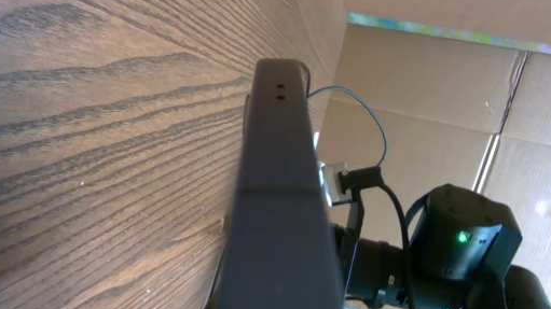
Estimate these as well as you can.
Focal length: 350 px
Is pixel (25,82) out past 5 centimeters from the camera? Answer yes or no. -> yes
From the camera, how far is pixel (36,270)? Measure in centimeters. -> 12.1 centimeters
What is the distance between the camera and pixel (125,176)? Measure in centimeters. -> 16.2 centimeters
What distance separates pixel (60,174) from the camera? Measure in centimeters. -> 12.3 centimeters
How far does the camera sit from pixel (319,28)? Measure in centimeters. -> 57.3 centimeters
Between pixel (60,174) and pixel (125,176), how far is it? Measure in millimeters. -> 40 millimeters
